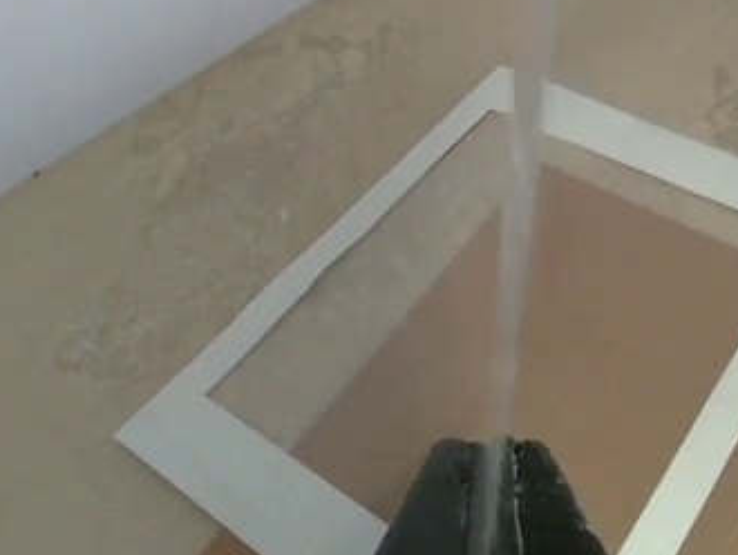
Depth estimate for pixel <698, 477>, please. Measure in m. 0.466 meters.
Determine whether pixel <372, 224> or pixel <282, 502> is closer to the camera. Pixel <282, 502>.
Compute the depth of pixel <137, 419> in camera coordinates. Measure in m. 0.554 meters.
What's the range from the camera to pixel <522, 370> in m? 0.526 meters.
what is distance of pixel <195, 321> to the camera
Measure in m. 0.595 meters.
